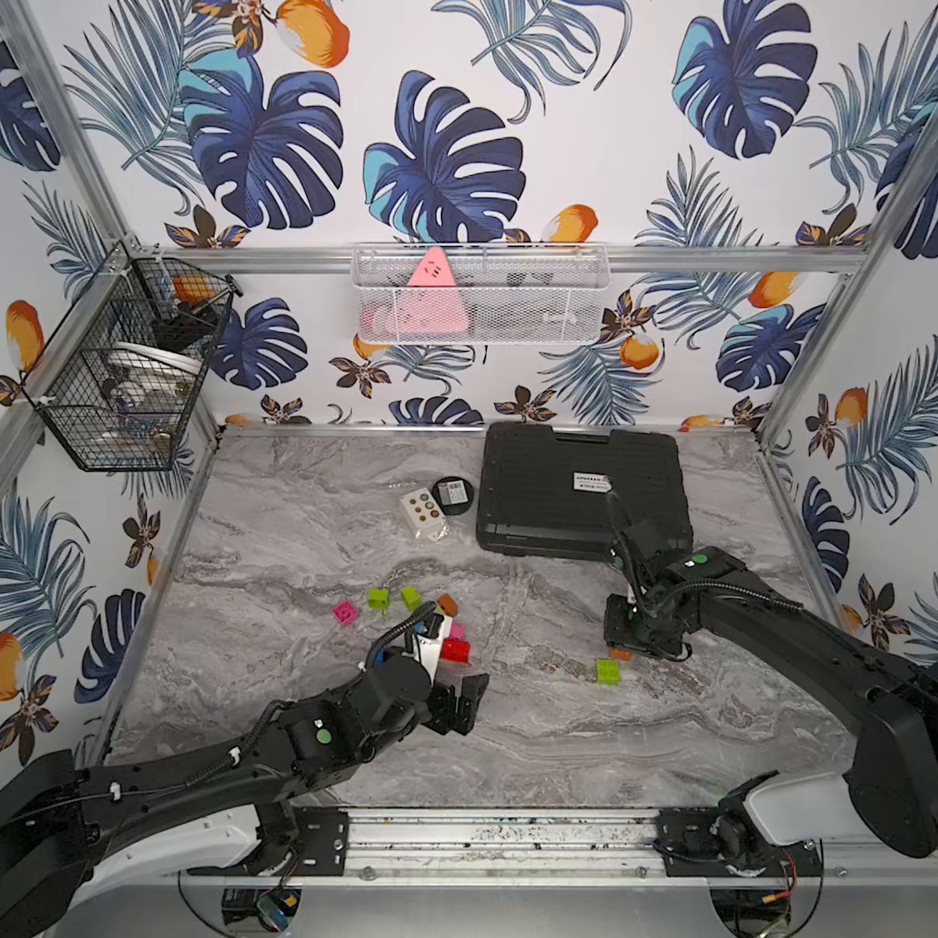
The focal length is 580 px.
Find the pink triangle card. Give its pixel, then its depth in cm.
(431, 302), 92.5 cm
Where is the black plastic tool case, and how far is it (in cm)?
(626, 491), 104.9 cm
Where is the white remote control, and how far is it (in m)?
(423, 510), 1.063 m
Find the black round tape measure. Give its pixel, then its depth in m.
(453, 494), 1.108 m
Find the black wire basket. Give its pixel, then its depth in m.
(116, 392), 0.850 m
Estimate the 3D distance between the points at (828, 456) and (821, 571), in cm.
21.4
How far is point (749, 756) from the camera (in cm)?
83.6
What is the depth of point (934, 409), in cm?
83.0
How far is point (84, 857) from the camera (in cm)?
42.2
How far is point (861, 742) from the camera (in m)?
0.448
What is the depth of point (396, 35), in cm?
73.4
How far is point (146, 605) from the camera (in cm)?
103.7
